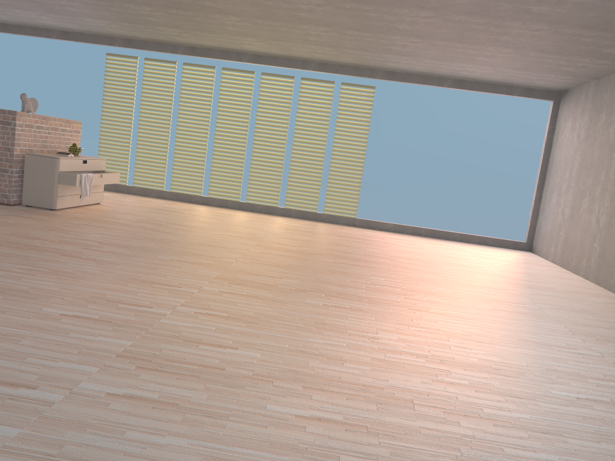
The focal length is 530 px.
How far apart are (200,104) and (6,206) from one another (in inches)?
140

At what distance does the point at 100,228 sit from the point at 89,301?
8.25 feet

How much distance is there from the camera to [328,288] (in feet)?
13.6

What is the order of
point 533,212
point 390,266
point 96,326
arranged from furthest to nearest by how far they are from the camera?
1. point 533,212
2. point 390,266
3. point 96,326

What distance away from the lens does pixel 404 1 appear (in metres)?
4.77

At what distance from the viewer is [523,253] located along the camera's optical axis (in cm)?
812

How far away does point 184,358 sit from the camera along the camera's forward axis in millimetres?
2422

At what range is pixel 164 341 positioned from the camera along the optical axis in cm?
260

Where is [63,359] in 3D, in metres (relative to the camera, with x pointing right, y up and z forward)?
(-1.03, -0.54, 2.24)

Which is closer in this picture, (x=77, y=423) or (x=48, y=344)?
(x=77, y=423)

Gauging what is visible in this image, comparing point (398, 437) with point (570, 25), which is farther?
point (570, 25)

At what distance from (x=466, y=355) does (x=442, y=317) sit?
0.76m

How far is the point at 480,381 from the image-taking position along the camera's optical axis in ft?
8.65

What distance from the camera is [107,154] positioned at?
28.9 feet

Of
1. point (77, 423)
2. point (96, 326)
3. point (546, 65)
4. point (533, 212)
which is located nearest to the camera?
point (77, 423)

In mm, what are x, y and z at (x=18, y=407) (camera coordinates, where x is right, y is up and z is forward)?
(-985, -606, 1817)

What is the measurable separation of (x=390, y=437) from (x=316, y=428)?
273mm

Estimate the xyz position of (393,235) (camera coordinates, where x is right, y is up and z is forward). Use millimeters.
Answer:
(1320, -69, 8160)

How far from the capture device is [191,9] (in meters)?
6.08

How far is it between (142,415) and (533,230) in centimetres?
766

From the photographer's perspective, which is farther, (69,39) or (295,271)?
(69,39)

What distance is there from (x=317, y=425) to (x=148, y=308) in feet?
4.83

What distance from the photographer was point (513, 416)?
2.28 metres
